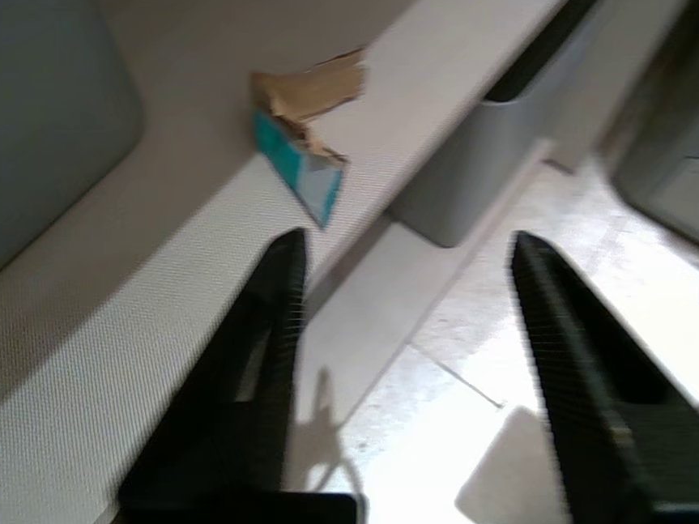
- Checking: how far is the point at 551,506 from my camera right now? A rough figure will do. Reply in plain English.
- 23 in.
- Tell me the distance from the viewpoint to the point at 75,402. A rough figure will do. Reply in plain English.
- It's roughly 9 in from the lens.
- Order the point at 73,512 and the point at 338,479 by distance to the camera: which is closest? Reply in plain English.
- The point at 73,512.
- How far into the scene is the point at 63,413, counting from the camera? A rough figure will do. Reply in plain English.
- The depth is 9 in.
- please estimate depth for the point at 27,404
A rough figure will do. Reply in plain English.
- Approximately 9 in.
- The point at 21,358: more than 4.2 in from the lens or not? Answer yes or no.
- Yes
